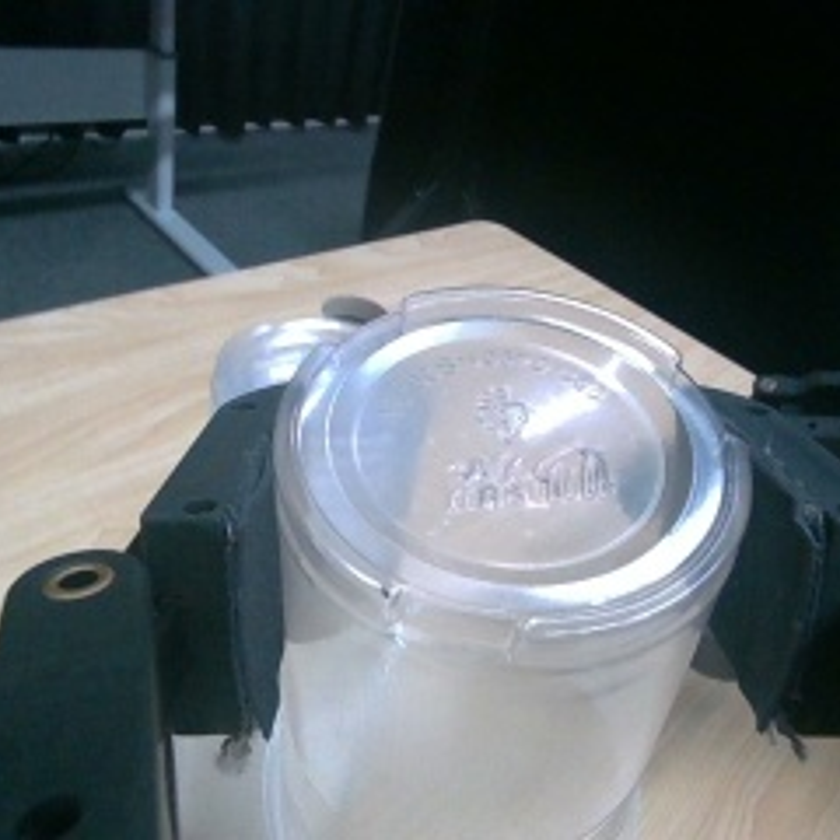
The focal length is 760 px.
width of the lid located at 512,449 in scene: 5.2 cm
